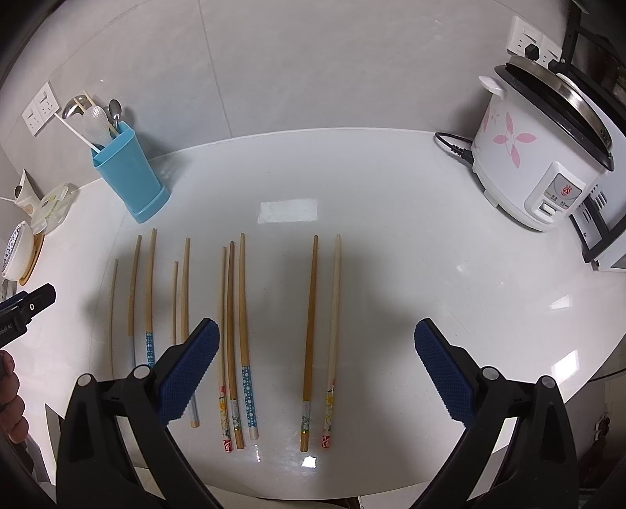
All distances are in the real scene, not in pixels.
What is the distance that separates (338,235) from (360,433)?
23.1 cm

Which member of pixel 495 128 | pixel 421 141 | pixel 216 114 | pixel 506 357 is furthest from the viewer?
pixel 421 141

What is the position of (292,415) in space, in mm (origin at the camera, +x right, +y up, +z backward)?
(-26, -159, -199)

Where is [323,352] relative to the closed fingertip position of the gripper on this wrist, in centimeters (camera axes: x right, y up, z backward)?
(0.3, -6.3, -10.2)

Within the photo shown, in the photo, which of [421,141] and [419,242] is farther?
[421,141]

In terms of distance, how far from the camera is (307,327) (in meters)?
0.244

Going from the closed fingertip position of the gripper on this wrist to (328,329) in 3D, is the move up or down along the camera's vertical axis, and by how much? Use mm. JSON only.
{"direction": "down", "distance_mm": 41}

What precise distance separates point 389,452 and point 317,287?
20.0cm

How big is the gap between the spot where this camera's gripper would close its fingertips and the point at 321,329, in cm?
12.2

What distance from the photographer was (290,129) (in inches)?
16.31

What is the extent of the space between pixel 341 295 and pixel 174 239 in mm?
247

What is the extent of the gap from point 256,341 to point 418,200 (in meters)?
0.286

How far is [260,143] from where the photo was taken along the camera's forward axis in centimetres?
40.2

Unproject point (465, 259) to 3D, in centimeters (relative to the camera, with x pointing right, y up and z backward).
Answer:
(19.5, -0.7, -27.9)

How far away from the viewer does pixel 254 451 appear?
0.177 metres

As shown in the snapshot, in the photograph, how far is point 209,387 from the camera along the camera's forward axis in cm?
21.0

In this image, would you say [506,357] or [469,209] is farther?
[469,209]

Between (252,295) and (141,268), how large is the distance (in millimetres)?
188

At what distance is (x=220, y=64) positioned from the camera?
0.276 meters

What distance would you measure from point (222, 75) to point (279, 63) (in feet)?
0.320

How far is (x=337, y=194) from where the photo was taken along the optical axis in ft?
1.093

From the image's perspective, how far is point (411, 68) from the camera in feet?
0.982

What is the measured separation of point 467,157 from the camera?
346 millimetres

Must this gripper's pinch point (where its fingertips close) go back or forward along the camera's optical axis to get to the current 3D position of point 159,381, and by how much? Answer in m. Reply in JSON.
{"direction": "back", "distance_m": 0.070}

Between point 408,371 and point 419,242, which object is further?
point 419,242

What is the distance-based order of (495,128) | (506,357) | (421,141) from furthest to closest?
(421,141) → (495,128) → (506,357)

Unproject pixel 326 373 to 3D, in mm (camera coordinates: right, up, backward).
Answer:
(7, -118, -221)
